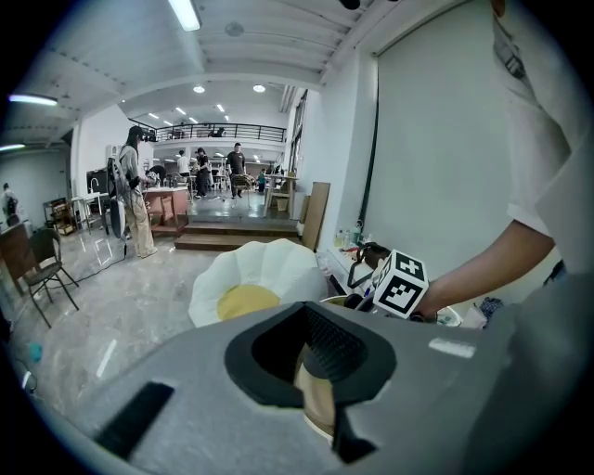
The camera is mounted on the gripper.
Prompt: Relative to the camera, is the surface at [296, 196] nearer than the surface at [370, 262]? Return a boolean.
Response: False

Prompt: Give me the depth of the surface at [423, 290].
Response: From the lens, the surface at [423, 290] is about 15.3 centimetres away.

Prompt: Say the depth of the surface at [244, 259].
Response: Relative to the camera, the surface at [244, 259] sits at a depth of 102.8 centimetres.

